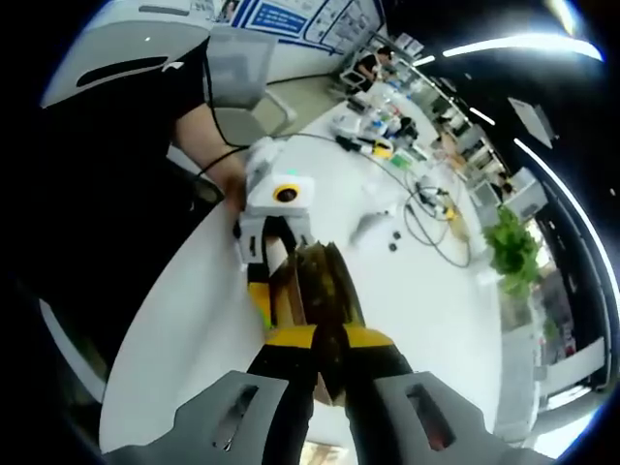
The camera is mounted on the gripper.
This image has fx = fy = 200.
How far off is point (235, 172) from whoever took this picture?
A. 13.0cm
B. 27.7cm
B. 27.7cm
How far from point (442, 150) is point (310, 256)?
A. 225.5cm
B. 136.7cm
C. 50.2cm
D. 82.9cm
B. 136.7cm
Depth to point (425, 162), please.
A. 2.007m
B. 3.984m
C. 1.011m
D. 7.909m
C. 1.011m
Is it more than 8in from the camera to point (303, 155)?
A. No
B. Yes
B. Yes
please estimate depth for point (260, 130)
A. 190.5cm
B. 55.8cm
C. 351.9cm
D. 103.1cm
D. 103.1cm
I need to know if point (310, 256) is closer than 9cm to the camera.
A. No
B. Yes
A. No
